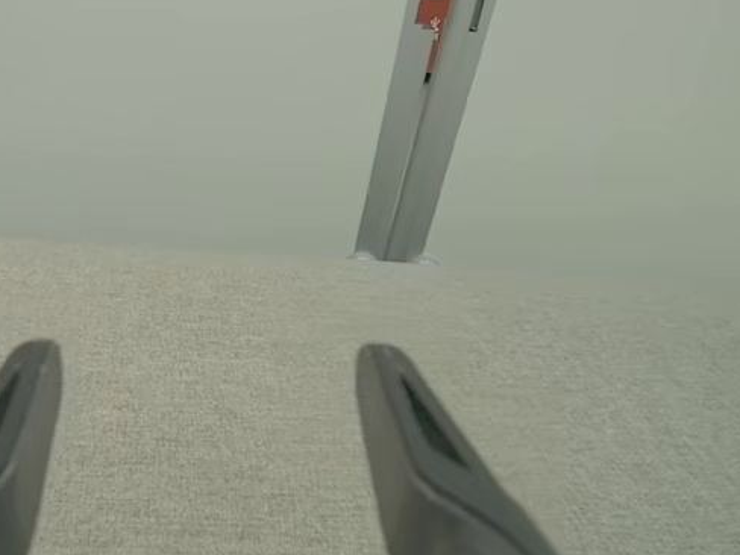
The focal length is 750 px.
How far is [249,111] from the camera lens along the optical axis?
0.701 m

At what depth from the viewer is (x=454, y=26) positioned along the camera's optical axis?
0.716 metres

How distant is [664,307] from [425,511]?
439 millimetres

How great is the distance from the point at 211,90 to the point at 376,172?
182 millimetres

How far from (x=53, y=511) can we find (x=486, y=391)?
7.77 inches

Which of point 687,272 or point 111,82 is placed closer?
point 111,82

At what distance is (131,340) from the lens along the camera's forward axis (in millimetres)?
326

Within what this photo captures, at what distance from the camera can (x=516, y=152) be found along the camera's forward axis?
78.6cm

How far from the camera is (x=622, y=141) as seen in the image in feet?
2.641

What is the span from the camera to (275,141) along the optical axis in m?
0.721

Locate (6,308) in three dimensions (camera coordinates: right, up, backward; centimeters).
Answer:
(-17.3, -1.4, -33.1)

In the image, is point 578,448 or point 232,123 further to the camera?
point 232,123

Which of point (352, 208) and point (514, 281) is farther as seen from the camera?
point (352, 208)

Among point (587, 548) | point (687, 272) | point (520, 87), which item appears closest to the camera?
point (587, 548)

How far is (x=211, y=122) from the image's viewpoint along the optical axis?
0.695 meters

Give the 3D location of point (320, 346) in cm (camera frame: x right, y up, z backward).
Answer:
(-2.3, -3.2, -35.5)

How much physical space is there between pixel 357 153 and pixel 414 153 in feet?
0.185

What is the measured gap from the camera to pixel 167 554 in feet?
0.739

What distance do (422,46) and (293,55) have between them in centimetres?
11.7

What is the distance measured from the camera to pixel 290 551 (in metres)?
0.240

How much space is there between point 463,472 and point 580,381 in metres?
0.303

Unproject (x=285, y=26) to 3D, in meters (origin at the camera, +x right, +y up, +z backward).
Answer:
(-0.075, 0.223, -0.676)

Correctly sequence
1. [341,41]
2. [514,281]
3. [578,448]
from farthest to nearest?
[341,41], [514,281], [578,448]
